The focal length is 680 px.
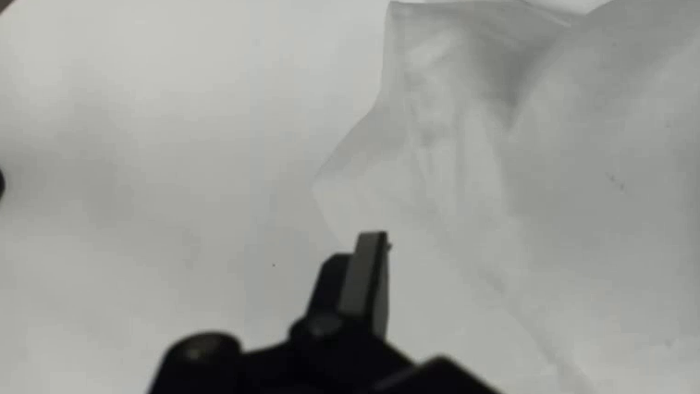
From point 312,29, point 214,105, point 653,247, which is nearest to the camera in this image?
point 653,247

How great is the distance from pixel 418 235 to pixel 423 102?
0.054 meters

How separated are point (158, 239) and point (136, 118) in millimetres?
70

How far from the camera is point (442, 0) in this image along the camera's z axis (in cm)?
31.5

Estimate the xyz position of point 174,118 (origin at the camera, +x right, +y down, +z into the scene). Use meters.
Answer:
(-0.096, -0.043, 0.391)

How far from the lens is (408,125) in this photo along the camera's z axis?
0.876 ft

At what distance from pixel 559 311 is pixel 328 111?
16.7 centimetres

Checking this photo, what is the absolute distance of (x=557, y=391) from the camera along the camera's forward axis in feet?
0.821

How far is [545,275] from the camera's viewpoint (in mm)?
234

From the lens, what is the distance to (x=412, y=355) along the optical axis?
0.301m

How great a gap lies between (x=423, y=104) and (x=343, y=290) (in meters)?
0.138

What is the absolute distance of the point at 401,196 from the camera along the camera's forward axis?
273 mm

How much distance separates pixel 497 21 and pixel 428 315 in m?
0.126

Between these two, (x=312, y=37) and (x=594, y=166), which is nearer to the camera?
(x=594, y=166)

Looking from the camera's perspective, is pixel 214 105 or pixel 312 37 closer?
pixel 312 37

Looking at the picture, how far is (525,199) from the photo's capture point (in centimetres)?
22.9

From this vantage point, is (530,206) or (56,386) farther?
(56,386)

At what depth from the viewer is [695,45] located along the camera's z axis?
194 mm

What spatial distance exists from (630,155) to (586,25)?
2.33 inches

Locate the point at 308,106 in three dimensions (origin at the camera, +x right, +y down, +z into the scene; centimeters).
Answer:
(-2.1, -4.7, 35.5)

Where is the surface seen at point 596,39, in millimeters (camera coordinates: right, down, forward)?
(85, -55, 224)

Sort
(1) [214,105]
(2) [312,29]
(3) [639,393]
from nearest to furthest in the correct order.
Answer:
(3) [639,393] < (2) [312,29] < (1) [214,105]

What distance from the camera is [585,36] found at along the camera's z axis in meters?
0.230
